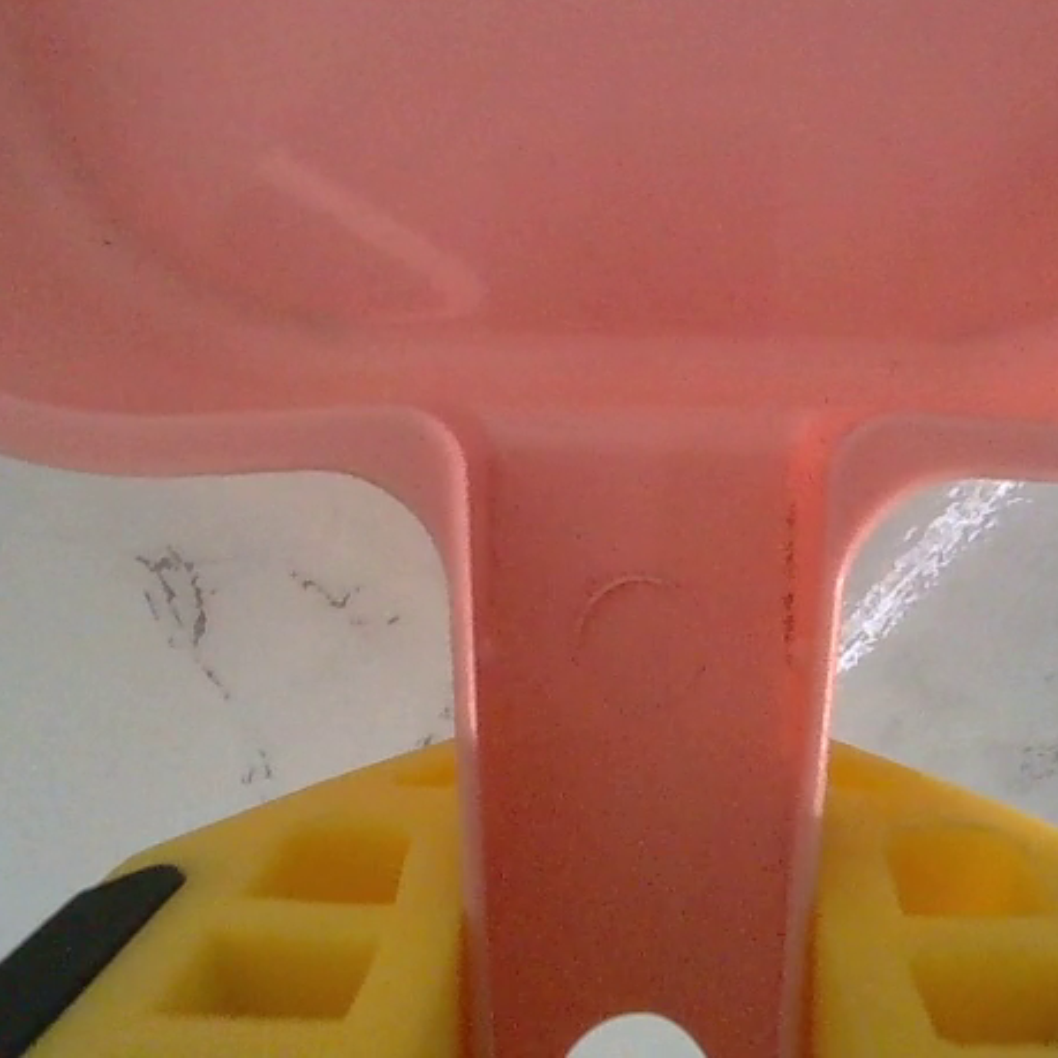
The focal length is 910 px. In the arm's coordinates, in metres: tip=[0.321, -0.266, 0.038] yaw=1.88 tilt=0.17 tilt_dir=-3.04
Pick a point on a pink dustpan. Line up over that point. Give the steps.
Pink dustpan: at (639, 208)
Spot straight below the gripper: (644, 782)
Gap right in the picture ≈ -0.001 m
Gap up in the picture ≈ 0.056 m
Picture right, in the arm's axes = (cos(yaw), sin(yaw)) = (cos(1.88), sin(1.88)) = (-0.304, 0.953)
Picture up, in the arm's axes = (-sin(yaw), cos(yaw)) = (-0.953, -0.304)
Move = gap right × picture right + gap up × picture up = -0.001 × (-0.304, 0.953) + 0.056 × (-0.953, -0.304) = (-0.053, -0.018) m
Target = tip + move = (0.321, -0.266) + (-0.053, -0.018) = (0.268, -0.284) m
Length of the move = √((-0.053)² + (-0.018)²) = 0.056 m
Lined up before moving (within 0.02 m)? 0.056 ≥ 0.02, so no
